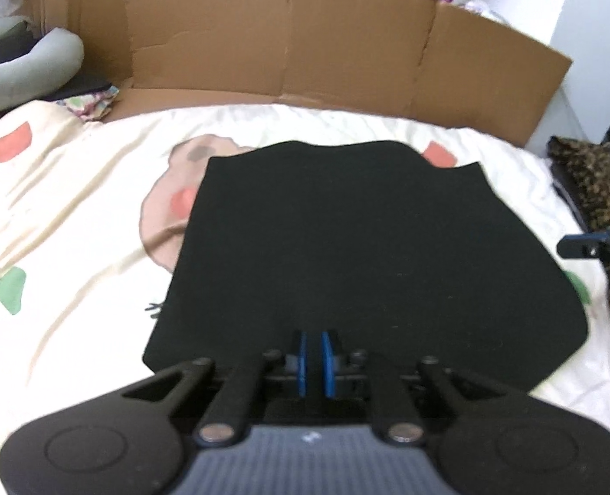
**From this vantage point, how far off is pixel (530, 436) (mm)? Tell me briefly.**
From the lens, pixel (530, 436) is about 46 millimetres away.

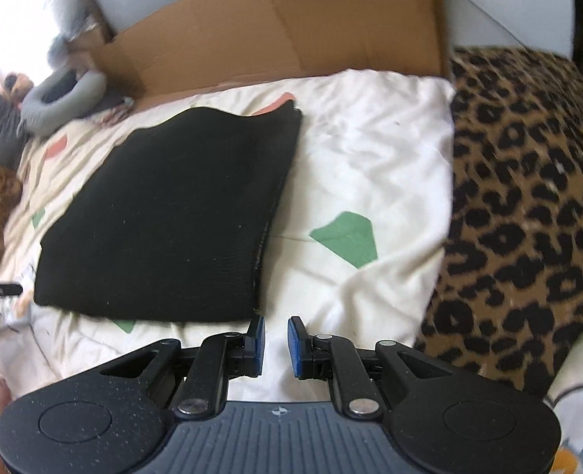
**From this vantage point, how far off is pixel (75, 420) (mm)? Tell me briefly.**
From the lens, pixel (75, 420) is about 39 millimetres away.

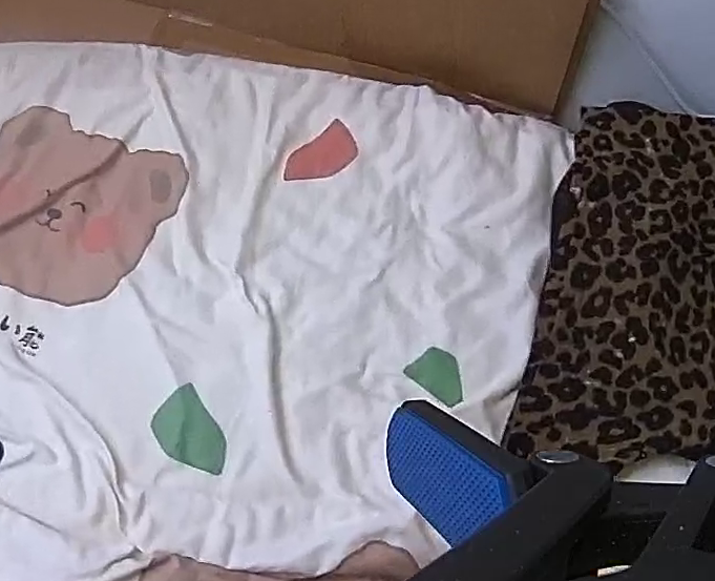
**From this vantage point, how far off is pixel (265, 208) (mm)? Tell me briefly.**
From the lens, pixel (265, 208) is about 725 millimetres away.

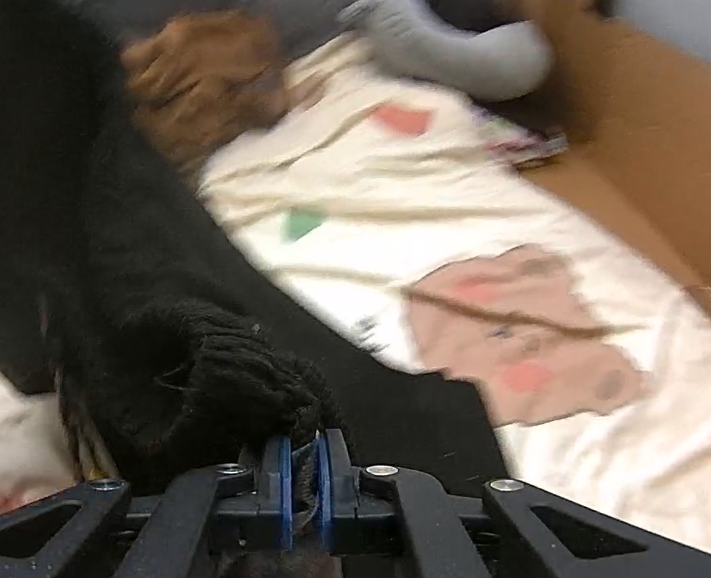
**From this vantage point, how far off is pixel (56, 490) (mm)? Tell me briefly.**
From the lens, pixel (56, 490) is about 360 millimetres away.

